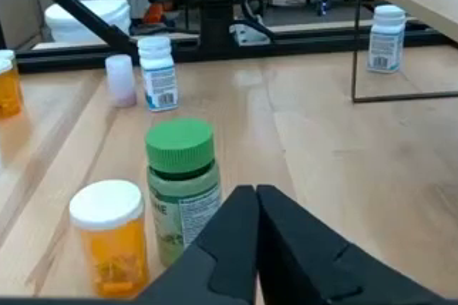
Reading the image from its top edge downward, does the green cap near (179, 137) come before the bottle near (185, 193)?
[A] yes
[B] no
Answer: A
If I tell the robot to shift its gripper leftward in the camera frame, will that help it reach the white cap near (107, 204)?
[A] yes
[B] no
Answer: A
Suppose the image is a map with north at the bottom. Is the bottle near (185, 193) north of the green cap near (179, 137)?
[A] yes
[B] no
Answer: A
If the arm must grab whichever item is horizontally nearer the right edge of the image, which does it take, the white cap near (107, 204) or the bottle near (185, 193)?
[A] the white cap
[B] the bottle
Answer: B
